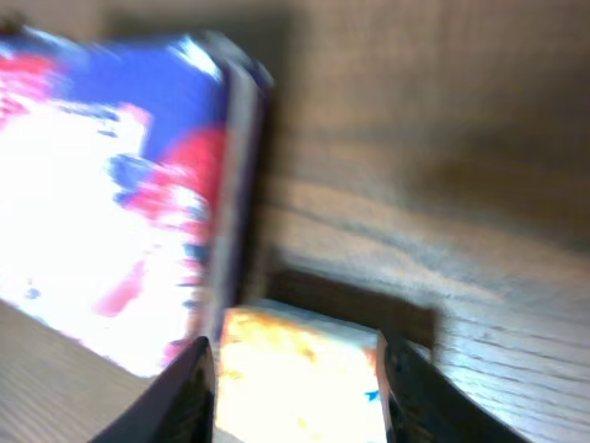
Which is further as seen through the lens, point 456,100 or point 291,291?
point 291,291

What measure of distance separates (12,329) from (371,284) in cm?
27.6

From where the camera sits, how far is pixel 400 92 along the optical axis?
14.4cm

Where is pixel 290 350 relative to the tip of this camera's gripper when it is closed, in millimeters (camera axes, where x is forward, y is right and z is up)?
(51, 1, -12)

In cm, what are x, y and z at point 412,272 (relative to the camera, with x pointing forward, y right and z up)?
(14.6, 4.3, -1.8)

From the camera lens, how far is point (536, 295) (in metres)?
0.13

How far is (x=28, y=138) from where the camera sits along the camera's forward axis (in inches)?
6.03

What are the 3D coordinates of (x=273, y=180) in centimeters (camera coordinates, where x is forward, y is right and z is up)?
(17.2, -0.9, 1.8)

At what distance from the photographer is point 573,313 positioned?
123 mm

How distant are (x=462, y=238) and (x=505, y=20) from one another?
71mm

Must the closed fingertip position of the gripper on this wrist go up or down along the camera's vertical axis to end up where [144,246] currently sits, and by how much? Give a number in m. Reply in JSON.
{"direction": "up", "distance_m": 0.026}

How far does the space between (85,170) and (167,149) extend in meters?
0.04

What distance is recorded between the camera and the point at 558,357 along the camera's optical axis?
0.413 feet

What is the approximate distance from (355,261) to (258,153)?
6.3 centimetres

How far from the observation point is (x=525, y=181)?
12.7 centimetres

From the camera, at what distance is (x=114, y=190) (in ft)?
0.45

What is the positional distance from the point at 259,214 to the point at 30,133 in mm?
97

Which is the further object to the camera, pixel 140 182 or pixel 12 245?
pixel 12 245

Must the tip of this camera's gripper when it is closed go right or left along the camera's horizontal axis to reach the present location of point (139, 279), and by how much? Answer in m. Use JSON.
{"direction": "left", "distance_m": 0.052}

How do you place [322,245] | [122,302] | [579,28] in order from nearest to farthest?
[579,28] < [122,302] < [322,245]

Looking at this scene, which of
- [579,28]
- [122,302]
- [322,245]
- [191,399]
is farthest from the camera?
[322,245]

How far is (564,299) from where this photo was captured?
0.12m

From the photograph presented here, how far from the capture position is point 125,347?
14.4 cm

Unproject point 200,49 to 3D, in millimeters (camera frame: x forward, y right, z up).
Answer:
(127, -30, 55)

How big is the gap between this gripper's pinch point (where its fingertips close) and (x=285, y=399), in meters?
0.06

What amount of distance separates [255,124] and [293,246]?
2.06 inches
